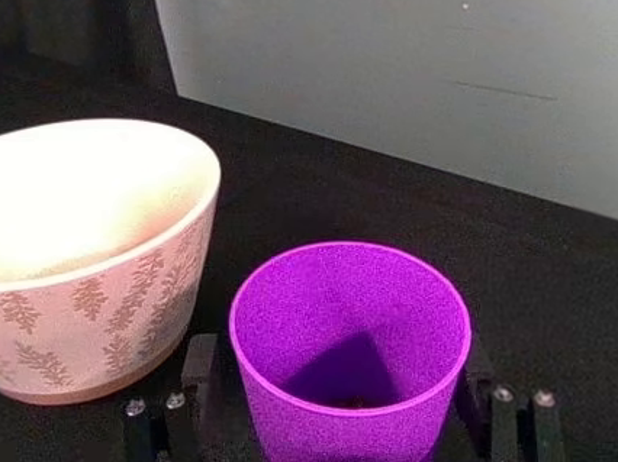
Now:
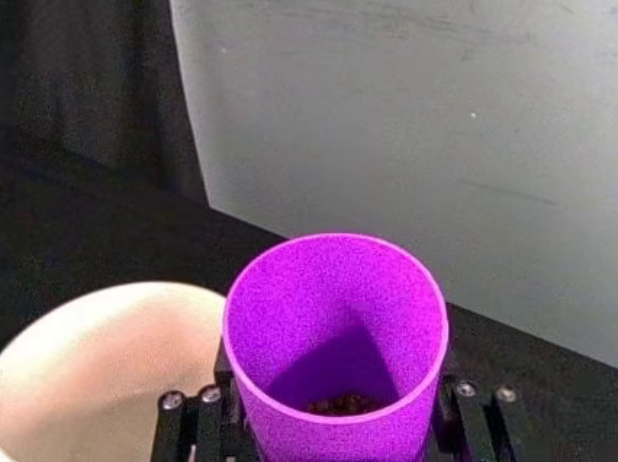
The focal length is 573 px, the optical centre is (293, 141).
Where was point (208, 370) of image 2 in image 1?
[165, 218]
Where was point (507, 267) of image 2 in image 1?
[500, 173]
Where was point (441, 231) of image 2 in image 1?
[431, 138]
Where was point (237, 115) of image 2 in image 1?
[213, 28]
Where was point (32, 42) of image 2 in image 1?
out of view
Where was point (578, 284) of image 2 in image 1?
[575, 186]
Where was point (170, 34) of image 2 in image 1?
out of view
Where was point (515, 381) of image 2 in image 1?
[520, 236]
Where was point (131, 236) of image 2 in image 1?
hidden
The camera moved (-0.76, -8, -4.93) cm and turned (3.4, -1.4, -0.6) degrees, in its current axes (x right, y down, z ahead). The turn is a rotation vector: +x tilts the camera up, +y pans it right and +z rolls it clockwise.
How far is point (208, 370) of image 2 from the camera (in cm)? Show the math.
Match in image 1: (165, 218)
Lens distortion: small
Without the rotation = (165, 218) rotated by (-3.4, 1.4, 0.6) degrees = (177, 251)
Parallax in y = 251 - 370 = -119 px
Pixels from centre = 251 - 141 = 110 px
Depth = (focal length × move down - pixels from centre × move ahead) / parallax = (573 × (-8) - 110 × (-4.93)) / (-119) = (-4584 - (-542.3)) / (-119) = -4041.7 / (-119) = 34.0 cm
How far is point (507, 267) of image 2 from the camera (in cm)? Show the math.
Match in image 1: (500, 173)
Lens distortion: small
Without the rotation = (500, 173) rotated by (-3.4, 1.4, 0.6) degrees = (517, 210)
Parallax in y = 210 - 267 = -57 px
Pixels from centre = 210 - 141 = 69 px
Depth = (focal length × move down - pixels from centre × move ahead) / parallax = (573 × (-8) - 69 × (-4.93)) / (-57) = (-4584 - (-340.17)) / (-57) = -4243.83 / (-57) = 74.5 cm
